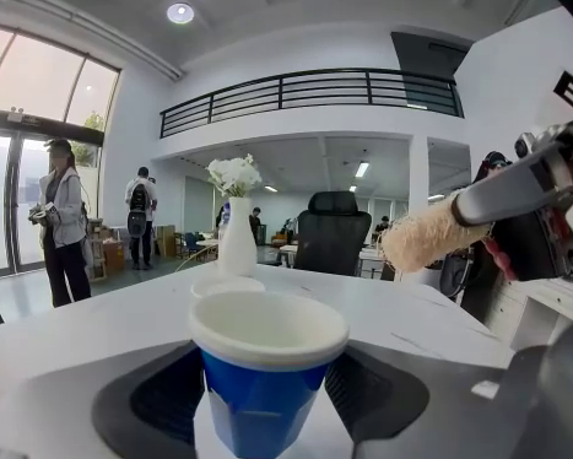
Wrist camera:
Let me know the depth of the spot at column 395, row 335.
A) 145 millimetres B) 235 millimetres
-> B
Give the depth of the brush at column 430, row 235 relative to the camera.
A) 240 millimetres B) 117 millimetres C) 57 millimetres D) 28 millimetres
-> B
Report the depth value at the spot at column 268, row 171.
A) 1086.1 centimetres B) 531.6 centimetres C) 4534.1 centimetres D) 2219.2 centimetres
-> B
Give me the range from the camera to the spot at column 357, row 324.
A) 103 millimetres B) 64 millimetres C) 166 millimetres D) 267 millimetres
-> D
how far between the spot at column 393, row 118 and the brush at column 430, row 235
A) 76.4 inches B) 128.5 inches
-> B
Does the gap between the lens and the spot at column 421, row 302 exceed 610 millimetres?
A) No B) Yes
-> A
